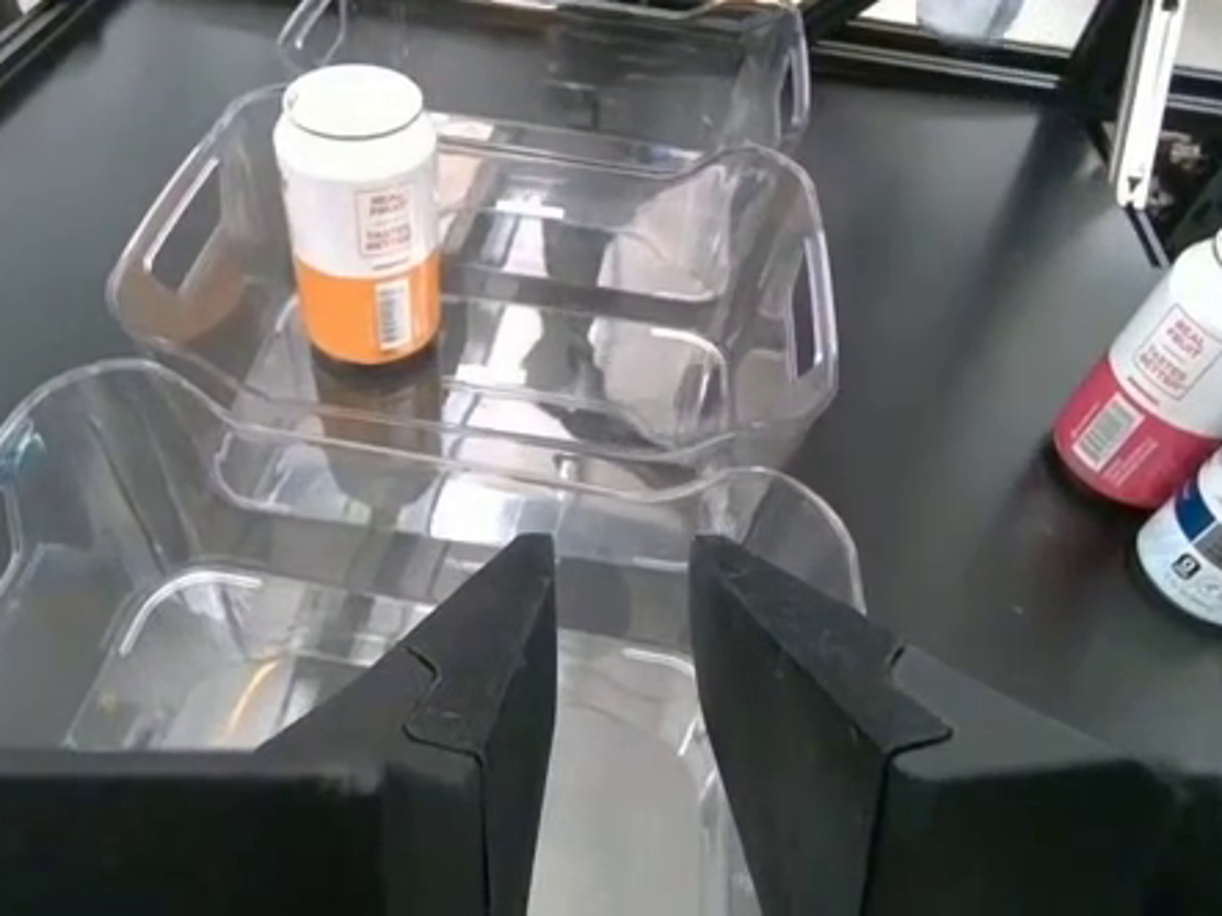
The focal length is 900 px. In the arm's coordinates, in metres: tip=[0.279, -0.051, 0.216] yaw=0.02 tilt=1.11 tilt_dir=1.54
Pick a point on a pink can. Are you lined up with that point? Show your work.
Pink can: at (1176, 365)
Spot straight below the gripper: below the image
Offset right in the image: about 0.256 m
Offset up in the image: about 0.204 m
Image right, in the arm's axes = (cos(yaw), sin(yaw)) = (cos(0.02), sin(0.02)) = (1.000, 0.020)
Image up, in the arm's axes = (-sin(yaw), cos(yaw)) = (-0.020, 1.000)
Move = offset right * image right + offset up * image up = 0.256 * (1.000, 0.020) + 0.204 * (-0.020, 1.000) = (0.252, 0.209) m
Goal = tip + move = (0.279, -0.051) + (0.252, 0.209) = (0.531, 0.158) m
Length of the move = sqrt(0.252^2 + 0.209^2) = 0.327 m
Lined up (within 0.02 m)? 0.327 >= 0.02, so no
